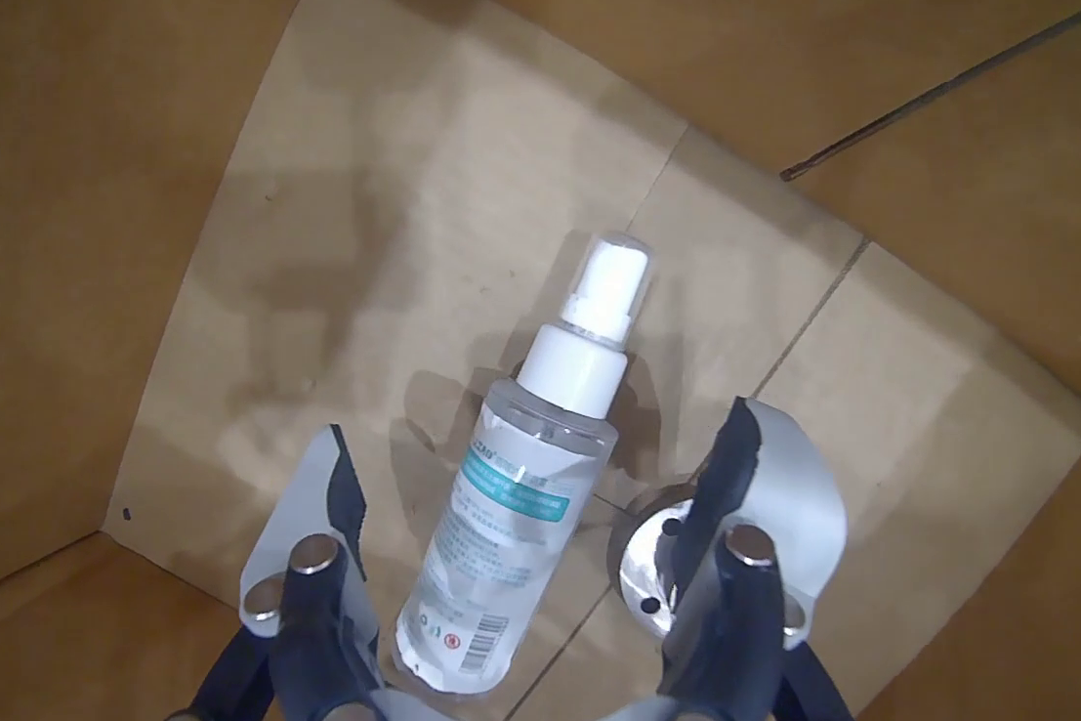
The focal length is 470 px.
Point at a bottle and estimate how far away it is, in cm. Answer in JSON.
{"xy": [540, 446], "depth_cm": 11.5}
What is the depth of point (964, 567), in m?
0.153
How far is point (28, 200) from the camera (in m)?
0.091
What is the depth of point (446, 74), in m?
0.131
